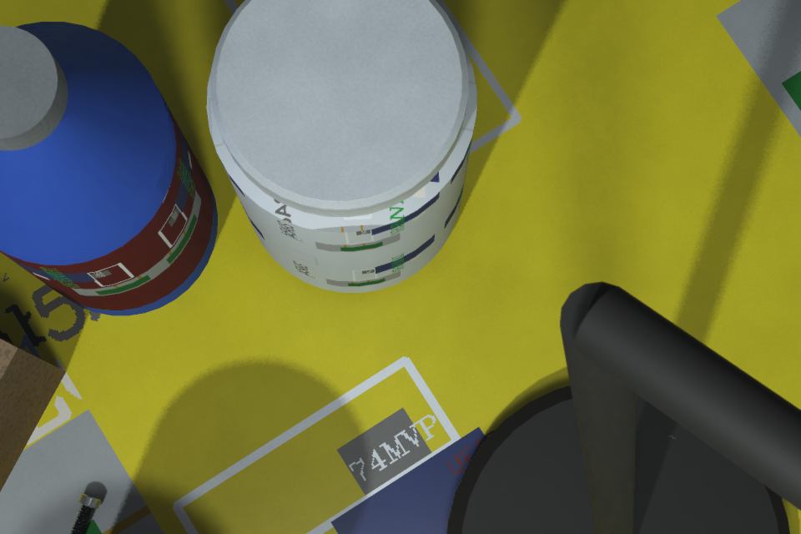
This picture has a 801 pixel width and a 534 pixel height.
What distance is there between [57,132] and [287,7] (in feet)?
0.252

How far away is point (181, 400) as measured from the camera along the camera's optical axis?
58.6 cm

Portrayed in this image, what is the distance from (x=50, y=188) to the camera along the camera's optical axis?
442mm

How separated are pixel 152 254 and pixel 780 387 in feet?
0.771

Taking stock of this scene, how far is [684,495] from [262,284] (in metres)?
0.170

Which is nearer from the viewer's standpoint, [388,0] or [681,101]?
[388,0]

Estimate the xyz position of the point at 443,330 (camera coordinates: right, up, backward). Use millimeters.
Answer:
(16, -23, -590)

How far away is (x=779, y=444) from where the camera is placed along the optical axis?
224 millimetres

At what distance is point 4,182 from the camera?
0.439 m

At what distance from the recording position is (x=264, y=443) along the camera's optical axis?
0.583 m

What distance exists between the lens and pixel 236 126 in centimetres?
45.4

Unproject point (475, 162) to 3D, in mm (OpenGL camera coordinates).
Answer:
(28, 39, -601)

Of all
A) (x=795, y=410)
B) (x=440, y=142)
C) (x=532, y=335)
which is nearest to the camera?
(x=795, y=410)

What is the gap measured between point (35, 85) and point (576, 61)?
0.255 meters

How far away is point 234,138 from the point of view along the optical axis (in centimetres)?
45.3

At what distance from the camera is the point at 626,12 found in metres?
0.610

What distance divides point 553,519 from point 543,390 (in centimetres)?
5.0

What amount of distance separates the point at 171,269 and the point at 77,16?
12.3 cm

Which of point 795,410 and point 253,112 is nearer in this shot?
point 795,410

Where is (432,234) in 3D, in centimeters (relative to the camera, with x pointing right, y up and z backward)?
(1.1, 1.1, -53.5)

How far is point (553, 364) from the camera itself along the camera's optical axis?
23.15 inches

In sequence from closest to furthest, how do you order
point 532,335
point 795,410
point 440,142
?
point 795,410 → point 440,142 → point 532,335
